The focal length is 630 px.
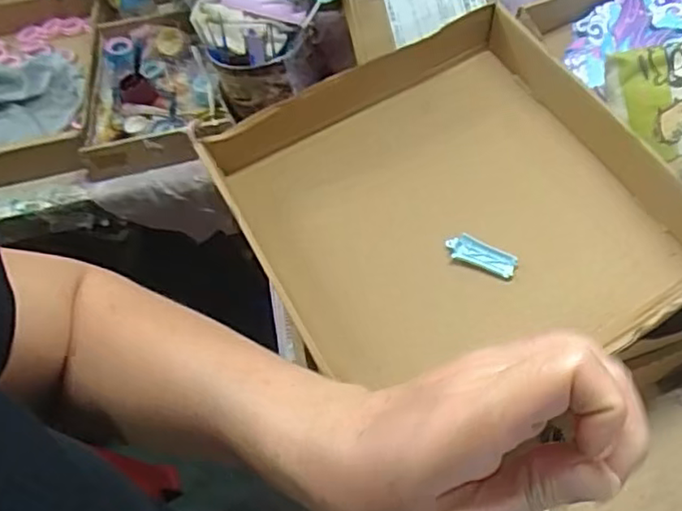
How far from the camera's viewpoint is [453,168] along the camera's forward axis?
663mm

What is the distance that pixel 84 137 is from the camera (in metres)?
0.95

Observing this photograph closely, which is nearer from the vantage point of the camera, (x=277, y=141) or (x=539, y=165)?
(x=539, y=165)

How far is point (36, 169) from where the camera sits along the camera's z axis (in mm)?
949

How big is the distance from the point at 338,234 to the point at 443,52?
24.4 centimetres

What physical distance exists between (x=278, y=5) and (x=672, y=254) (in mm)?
605

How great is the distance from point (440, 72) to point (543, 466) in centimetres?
59.6

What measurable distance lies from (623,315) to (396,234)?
0.794 feet

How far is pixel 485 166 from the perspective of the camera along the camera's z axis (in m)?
0.65

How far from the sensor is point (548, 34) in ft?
2.63

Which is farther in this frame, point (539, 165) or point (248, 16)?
point (248, 16)

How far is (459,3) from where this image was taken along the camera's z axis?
808 millimetres

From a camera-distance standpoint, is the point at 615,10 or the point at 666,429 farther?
the point at 615,10

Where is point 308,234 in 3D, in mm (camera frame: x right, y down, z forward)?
(-28, -21, 674)

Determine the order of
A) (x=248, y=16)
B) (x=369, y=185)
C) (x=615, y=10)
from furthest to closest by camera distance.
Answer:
(x=248, y=16), (x=615, y=10), (x=369, y=185)

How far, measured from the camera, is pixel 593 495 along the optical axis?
19.4 cm

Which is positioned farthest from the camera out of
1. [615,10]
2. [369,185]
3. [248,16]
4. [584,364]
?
[248,16]

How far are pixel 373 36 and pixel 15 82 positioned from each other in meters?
0.56

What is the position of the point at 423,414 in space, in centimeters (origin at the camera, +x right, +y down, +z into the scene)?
(2.9, 5.4, 21.3)

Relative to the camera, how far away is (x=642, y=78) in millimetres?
646

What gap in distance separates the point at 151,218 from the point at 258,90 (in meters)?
0.24

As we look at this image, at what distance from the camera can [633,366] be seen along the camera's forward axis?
1.853ft

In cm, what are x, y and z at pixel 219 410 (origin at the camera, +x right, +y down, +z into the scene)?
(-4.9, 6.7, 29.1)
